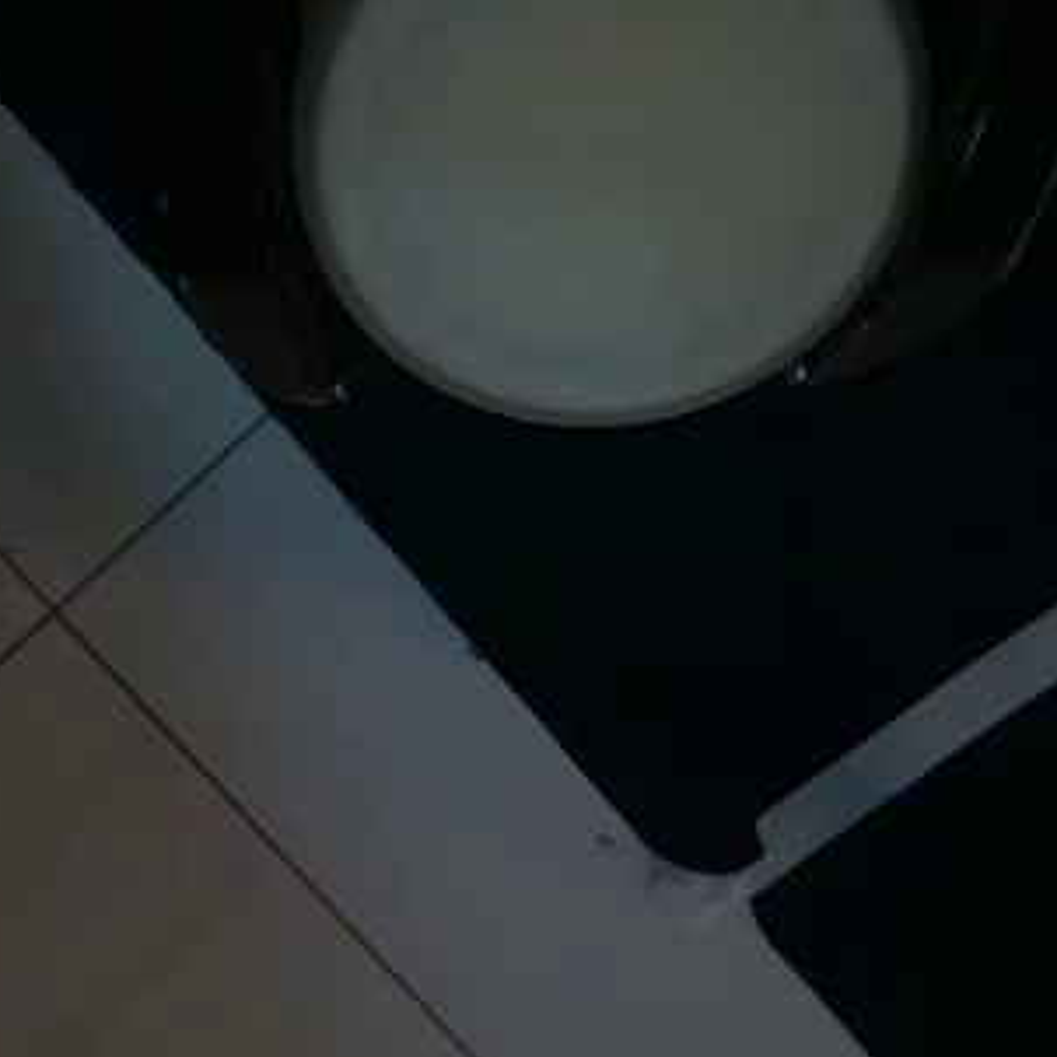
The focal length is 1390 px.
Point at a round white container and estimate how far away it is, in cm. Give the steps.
Position in the image: (607, 127)
Endpoints: (295, 77), (925, 77)
Size in pixels = 925 - 295 = 630 px
True size ≈ 3.3 cm
Distance = focal length · true size / size in pixels = 1390 · 3.3 / 630 = 7.3 cm
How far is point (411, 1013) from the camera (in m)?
0.887
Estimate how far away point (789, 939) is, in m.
0.825
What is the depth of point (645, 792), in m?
0.817
